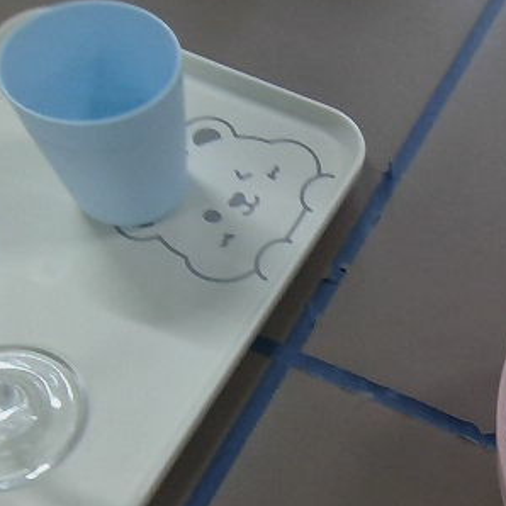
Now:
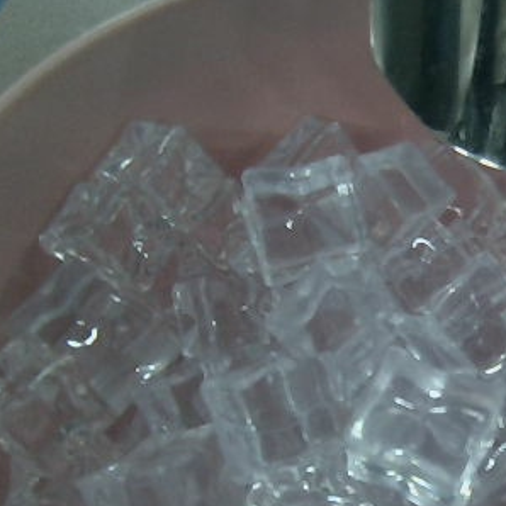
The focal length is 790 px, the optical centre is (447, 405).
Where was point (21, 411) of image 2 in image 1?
out of view
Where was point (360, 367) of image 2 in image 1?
out of view
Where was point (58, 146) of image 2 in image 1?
out of view
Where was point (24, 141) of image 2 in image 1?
out of view
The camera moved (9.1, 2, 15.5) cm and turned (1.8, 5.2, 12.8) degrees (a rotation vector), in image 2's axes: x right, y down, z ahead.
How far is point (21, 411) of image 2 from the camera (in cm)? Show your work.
Match in image 1: out of view, so can't triangulate
Depth ≈ 15.3 cm
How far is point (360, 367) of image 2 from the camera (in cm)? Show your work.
Match in image 1: out of view, so can't triangulate
Depth ≈ 17.4 cm
